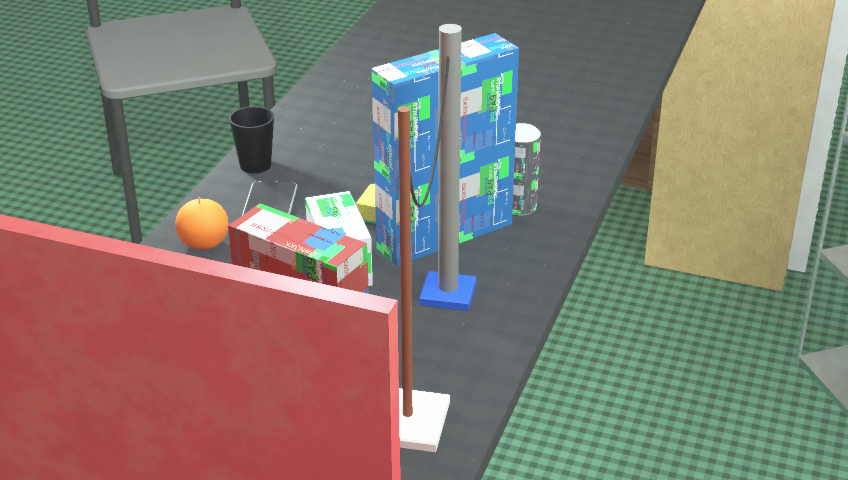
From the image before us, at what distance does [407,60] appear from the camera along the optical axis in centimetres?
178.4

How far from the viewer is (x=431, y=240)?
1.900 m

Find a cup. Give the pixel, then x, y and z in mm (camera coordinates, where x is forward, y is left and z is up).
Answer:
(253, 137), at (2057, 265, 159)

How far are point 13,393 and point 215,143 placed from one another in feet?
8.828

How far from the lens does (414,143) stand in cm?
179.4

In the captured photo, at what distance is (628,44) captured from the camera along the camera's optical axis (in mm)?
2495

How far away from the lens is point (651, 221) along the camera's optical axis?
131.06 inches

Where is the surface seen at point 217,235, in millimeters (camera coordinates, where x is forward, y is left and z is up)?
(1894, 295, 6)

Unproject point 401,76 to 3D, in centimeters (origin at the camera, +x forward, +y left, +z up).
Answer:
(174.4, 3.0, 21.5)

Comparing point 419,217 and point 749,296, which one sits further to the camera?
point 749,296

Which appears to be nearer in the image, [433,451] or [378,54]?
[433,451]

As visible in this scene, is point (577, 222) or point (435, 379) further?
point (577, 222)

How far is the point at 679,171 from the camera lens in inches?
127.03

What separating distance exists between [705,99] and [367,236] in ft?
5.011

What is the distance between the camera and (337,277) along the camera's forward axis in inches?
60.03

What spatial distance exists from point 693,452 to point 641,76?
886 millimetres

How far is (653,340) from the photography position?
123.87 inches

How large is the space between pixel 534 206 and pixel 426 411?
0.496 m
